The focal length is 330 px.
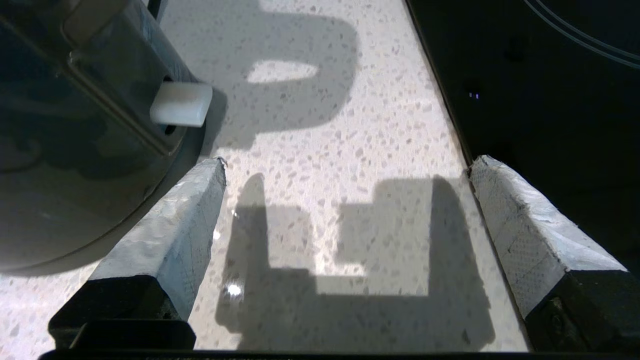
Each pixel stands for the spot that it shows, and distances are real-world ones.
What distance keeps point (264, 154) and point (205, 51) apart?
0.087m

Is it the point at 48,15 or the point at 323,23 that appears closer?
the point at 48,15

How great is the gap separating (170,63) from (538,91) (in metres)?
0.181

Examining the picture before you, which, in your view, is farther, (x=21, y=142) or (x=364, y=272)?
(x=364, y=272)

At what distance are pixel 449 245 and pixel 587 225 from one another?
5.8 cm

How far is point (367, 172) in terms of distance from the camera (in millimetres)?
159

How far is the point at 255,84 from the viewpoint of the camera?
18.7cm

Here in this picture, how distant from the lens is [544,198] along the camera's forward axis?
92mm

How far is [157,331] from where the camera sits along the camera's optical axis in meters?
0.063

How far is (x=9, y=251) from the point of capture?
0.402ft

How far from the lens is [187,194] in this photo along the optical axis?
9.7cm

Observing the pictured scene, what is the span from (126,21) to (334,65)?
109mm

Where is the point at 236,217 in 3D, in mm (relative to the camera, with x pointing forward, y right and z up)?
(155, -41, -16)

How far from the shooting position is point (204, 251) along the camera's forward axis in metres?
0.100

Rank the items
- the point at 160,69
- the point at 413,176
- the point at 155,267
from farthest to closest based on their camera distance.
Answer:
the point at 413,176 > the point at 160,69 > the point at 155,267

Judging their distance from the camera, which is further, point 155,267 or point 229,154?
point 229,154

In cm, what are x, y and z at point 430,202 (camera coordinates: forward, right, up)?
(15.0, 5.0, -0.9)

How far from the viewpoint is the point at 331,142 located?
167mm

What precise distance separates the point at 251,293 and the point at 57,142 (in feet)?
0.293

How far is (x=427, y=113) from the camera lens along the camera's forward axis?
16.9cm

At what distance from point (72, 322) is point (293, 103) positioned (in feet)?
0.464

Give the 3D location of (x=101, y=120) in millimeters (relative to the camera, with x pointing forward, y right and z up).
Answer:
(107, -74, 21)

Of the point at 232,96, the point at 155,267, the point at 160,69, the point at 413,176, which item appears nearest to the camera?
the point at 155,267
